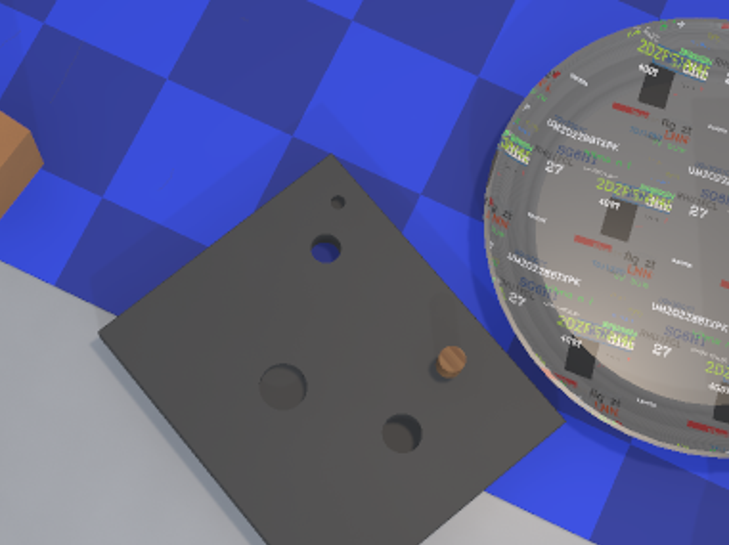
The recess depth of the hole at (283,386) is 5mm.
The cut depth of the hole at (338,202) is 5mm.
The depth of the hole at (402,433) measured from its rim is 10mm.
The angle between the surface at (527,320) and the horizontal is 32 degrees.
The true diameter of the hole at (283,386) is 19mm.
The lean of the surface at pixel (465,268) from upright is 90 degrees.
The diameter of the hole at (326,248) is 12mm.
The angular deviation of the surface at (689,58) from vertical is 64 degrees.
